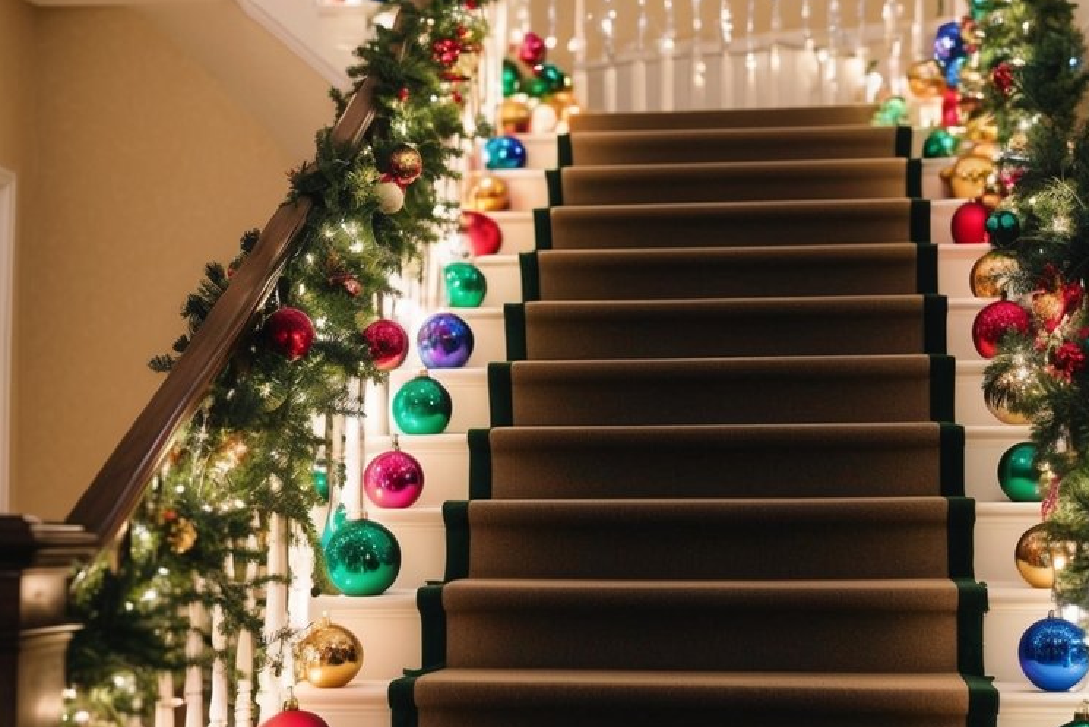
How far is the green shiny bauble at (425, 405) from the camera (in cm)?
439.5
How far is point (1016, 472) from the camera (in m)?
3.939
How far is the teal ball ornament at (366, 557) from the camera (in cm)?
384.8
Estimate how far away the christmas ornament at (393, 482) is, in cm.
412.1
